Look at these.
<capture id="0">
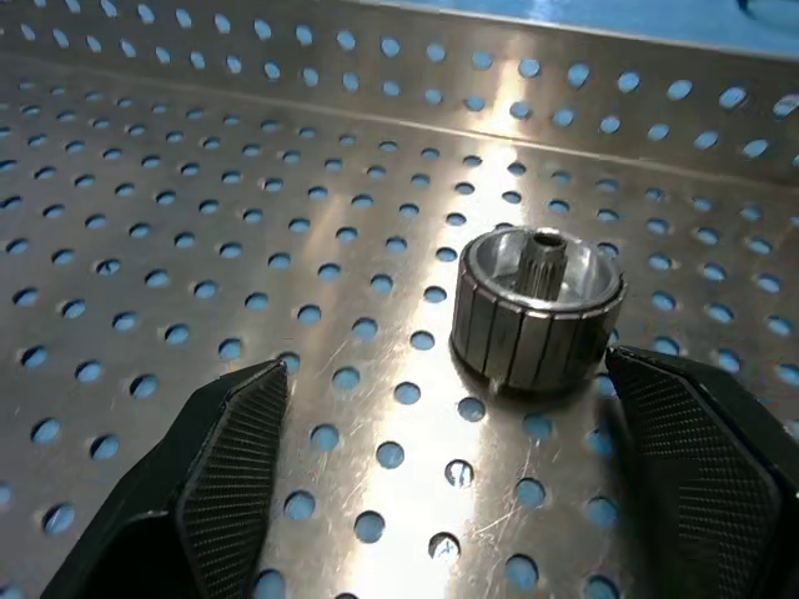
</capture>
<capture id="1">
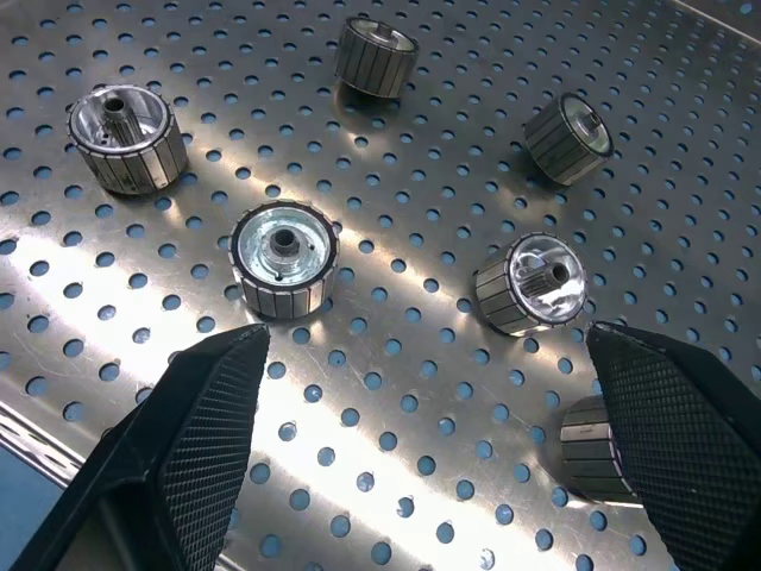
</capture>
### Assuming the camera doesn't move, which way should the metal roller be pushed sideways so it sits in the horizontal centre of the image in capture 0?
left

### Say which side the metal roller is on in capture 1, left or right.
left

